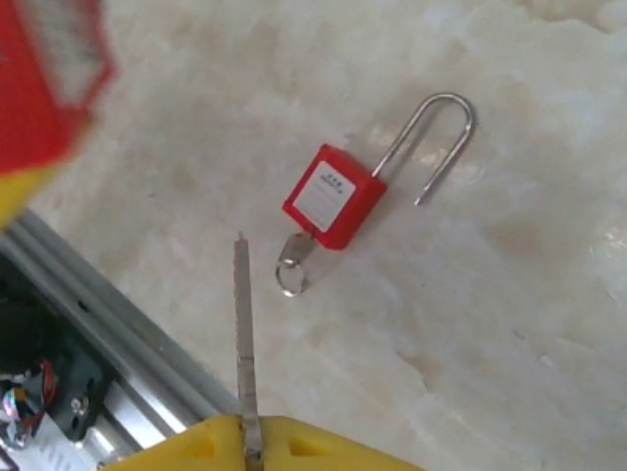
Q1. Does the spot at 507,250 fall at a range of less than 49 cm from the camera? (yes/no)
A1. Yes.

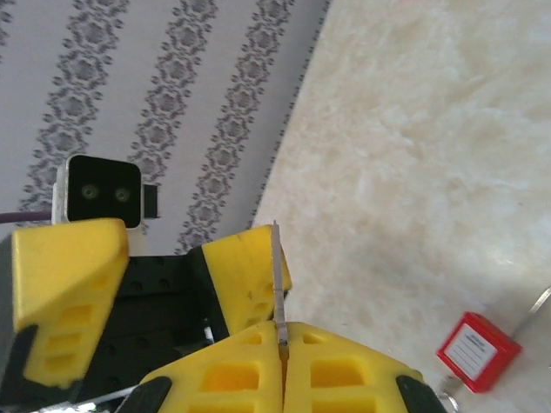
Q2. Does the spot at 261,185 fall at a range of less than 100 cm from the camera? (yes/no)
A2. Yes.

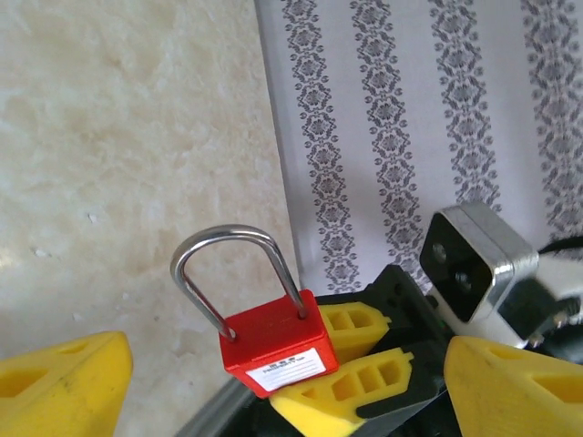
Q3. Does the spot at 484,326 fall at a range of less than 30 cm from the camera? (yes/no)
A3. Yes.

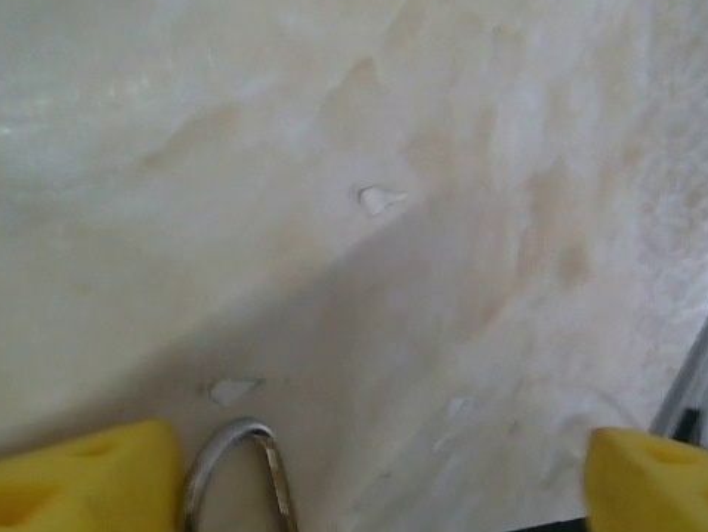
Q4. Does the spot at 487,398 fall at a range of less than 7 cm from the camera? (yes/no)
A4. No.

